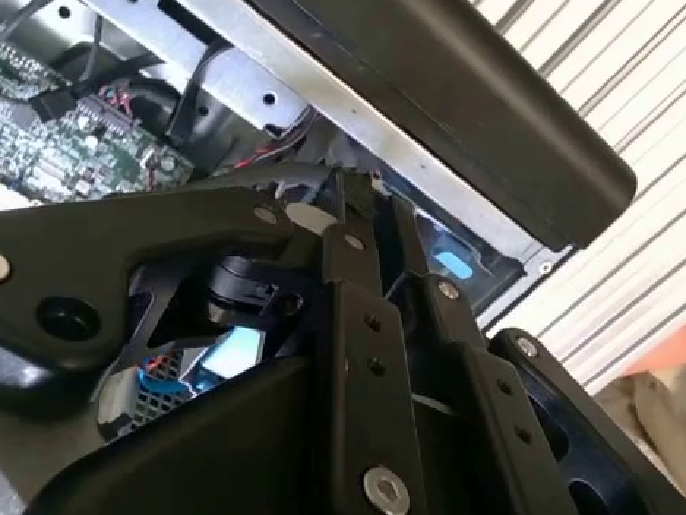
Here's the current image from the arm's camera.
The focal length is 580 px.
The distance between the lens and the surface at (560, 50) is 13.1 inches.
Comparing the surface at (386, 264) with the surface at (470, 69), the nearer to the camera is the surface at (386, 264).
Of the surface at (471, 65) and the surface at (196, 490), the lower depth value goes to the surface at (196, 490).
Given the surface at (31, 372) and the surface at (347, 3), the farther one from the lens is the surface at (347, 3).
